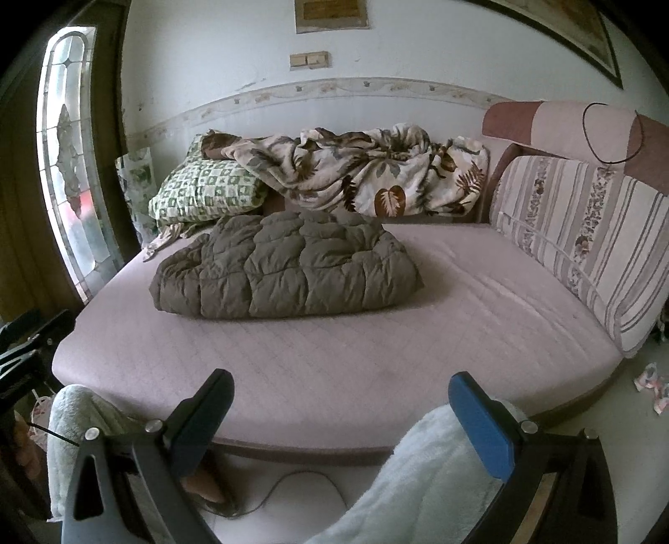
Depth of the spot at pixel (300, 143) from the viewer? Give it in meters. About 0.913 meters.
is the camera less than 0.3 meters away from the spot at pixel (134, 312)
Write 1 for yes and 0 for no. 0
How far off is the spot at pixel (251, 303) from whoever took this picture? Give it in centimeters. It's about 42.8 centimeters away.
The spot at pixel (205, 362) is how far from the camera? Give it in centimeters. Depth: 37.9 centimeters.
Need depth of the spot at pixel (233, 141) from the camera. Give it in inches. I'd estimate 34.7 inches.
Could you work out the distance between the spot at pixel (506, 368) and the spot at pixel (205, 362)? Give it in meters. About 0.487 meters, straight-line.
